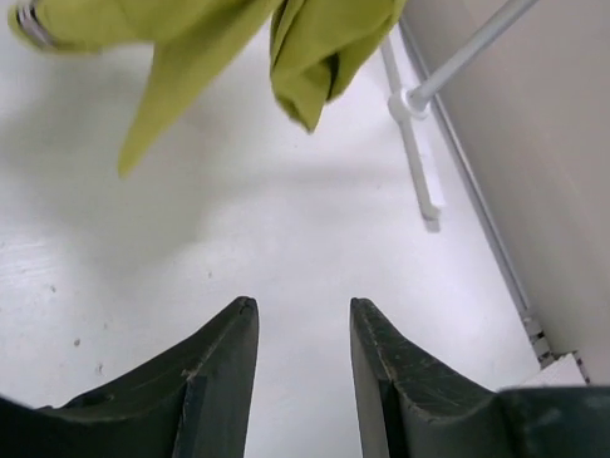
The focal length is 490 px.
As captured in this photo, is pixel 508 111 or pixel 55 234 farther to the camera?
pixel 508 111

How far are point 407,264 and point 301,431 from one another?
0.831ft

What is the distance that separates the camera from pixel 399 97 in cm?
70.0

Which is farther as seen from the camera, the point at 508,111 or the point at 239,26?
the point at 508,111

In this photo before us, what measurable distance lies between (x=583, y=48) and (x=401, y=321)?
1.445 feet

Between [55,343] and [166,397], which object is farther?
[55,343]

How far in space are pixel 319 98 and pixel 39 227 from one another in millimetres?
252

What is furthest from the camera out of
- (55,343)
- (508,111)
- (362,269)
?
(508,111)

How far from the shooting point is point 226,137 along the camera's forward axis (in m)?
0.543

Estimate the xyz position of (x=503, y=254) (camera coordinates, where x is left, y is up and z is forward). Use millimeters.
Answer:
(-309, -39, 749)

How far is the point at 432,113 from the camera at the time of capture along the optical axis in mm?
783

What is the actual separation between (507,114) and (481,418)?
2.588 ft

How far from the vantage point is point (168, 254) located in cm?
45.7

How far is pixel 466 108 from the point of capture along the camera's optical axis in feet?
2.621

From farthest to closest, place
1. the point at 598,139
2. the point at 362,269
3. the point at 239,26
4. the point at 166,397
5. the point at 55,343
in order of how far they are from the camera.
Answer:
the point at 598,139, the point at 362,269, the point at 55,343, the point at 239,26, the point at 166,397

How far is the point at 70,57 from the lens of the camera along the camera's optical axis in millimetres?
483

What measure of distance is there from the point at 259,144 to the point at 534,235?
0.453m

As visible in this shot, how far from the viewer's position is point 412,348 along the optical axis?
9.8 cm

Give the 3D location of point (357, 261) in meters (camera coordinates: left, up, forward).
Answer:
(-0.061, -0.038, 0.573)

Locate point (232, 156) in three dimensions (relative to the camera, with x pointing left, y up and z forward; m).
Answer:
(0.077, 0.078, 0.537)

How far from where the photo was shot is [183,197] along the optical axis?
487 mm

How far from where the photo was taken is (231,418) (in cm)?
10.6

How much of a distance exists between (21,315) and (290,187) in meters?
0.296
